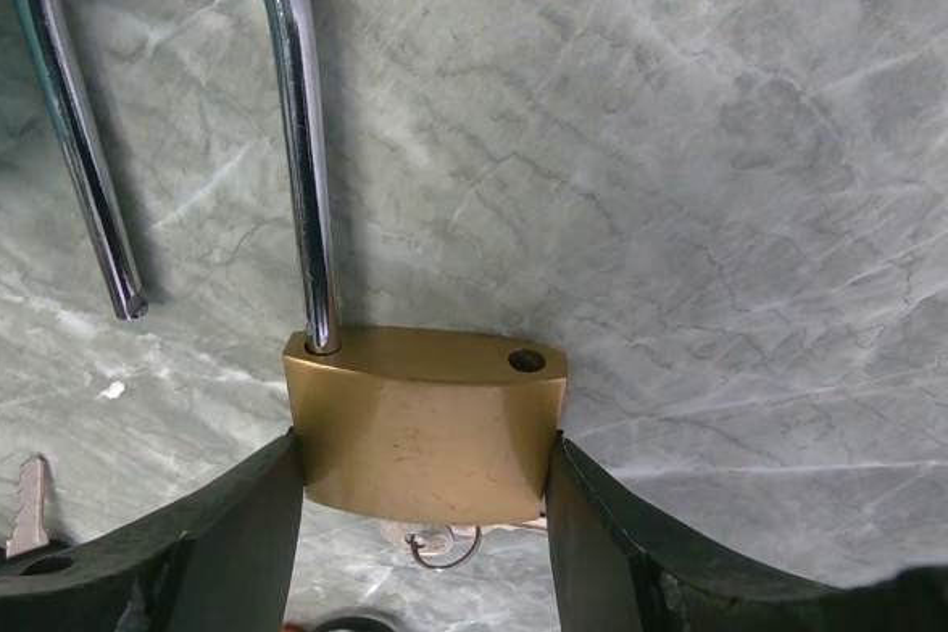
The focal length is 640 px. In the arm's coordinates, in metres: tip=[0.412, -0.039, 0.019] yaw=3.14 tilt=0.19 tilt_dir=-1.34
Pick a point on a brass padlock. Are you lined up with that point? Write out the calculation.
Brass padlock: at (426, 426)
Where the gripper would land: (421, 449)
Gap right in the picture ≈ 0.003 m
Gap up in the picture ≈ 0.021 m
Picture right, in the arm's axes = (cos(yaw), sin(yaw)) = (cos(3.14), sin(3.14)) = (-1.000, 0.002)
Picture up, in the arm's axes = (-sin(yaw), cos(yaw)) = (-0.002, -1.000)
Move = gap right * picture right + gap up * picture up = 0.003 * (-1.000, 0.002) + 0.021 * (-0.002, -1.000) = (-0.003, -0.021) m
New position = tip + move = (0.412, -0.039) + (-0.003, -0.021) = (0.409, -0.060) m
Distance to move = sqrt((-0.003)^2 + (-0.021)^2) = 0.021 m
Lined up (within 0.02 m)? 0.021 >= 0.02, so no
